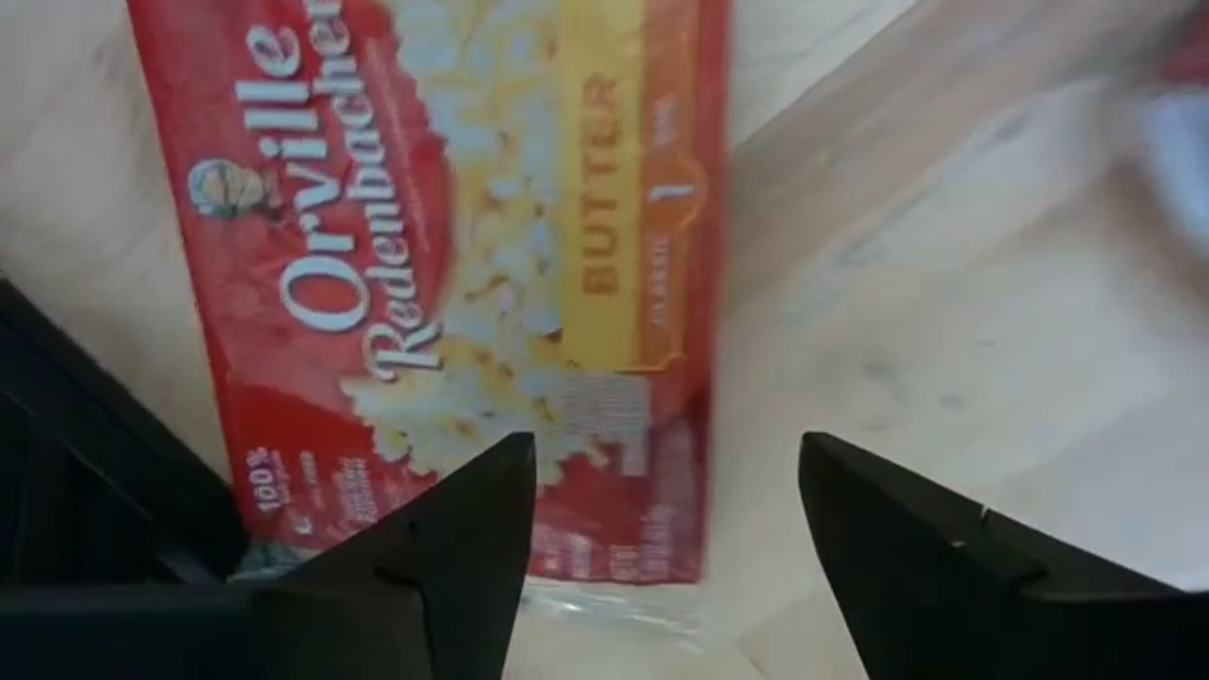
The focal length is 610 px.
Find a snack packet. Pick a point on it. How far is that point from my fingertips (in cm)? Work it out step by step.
Where the fingertips would meet: pixel (666, 453), depth ≈ 11.0 cm
Snack packet: pixel (442, 157), depth ≈ 11.0 cm
Ahead = object depth - fingertip depth = 11.0 - 11.0 = 0.0 cm
Right of the fingertips ≈ -4.0 cm
Down from the fingertips ≈ -5.3 cm
Total distance = √(ahead² + right² + down²) = √(0.0² + (-4.0)² + (-5.3)²) = 6.6 cm
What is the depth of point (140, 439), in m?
0.14
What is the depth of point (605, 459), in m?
0.13
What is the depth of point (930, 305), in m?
0.13
